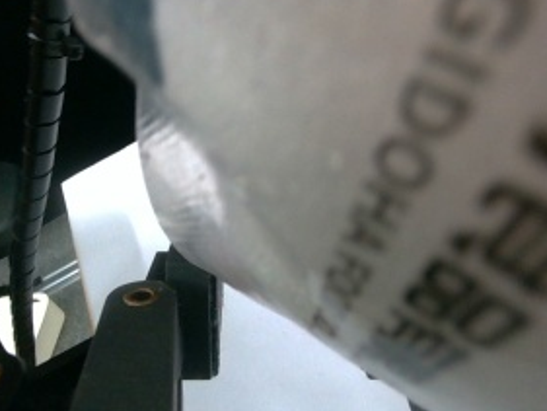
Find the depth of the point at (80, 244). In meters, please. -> 0.319 m
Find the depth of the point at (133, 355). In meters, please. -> 0.064 m
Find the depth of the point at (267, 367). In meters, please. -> 0.223 m
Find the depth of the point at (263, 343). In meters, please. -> 0.232 m
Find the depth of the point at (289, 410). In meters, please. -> 0.206 m
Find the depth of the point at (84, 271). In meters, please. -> 0.300 m
